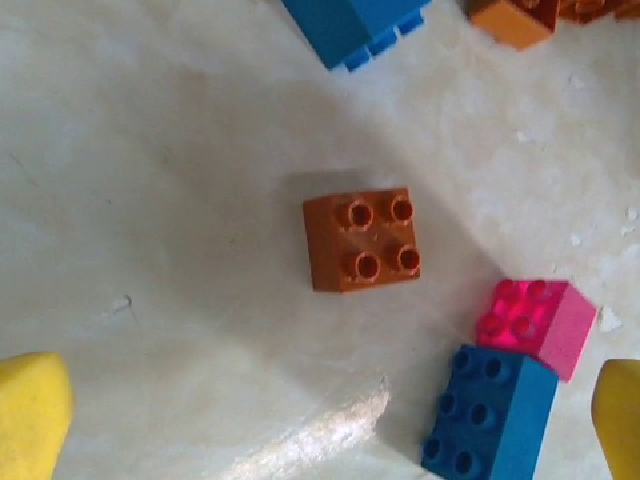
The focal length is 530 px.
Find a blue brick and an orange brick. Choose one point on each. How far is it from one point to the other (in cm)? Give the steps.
Blue brick: at (490, 422), depth ≈ 17.2 cm
Orange brick: at (363, 239), depth ≈ 16.9 cm
Offset across the image ≈ 7.4 cm
Depth offset = 17.2 - 16.9 = 0.3 cm
Total distance = √(offset across the image² + depth offset²) = √(7.4² + 0.3²) = 7.4 cm
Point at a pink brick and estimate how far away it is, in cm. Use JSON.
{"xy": [536, 324], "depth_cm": 18.8}
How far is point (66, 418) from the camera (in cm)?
9.4
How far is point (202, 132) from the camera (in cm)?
16.8
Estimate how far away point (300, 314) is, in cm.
17.6
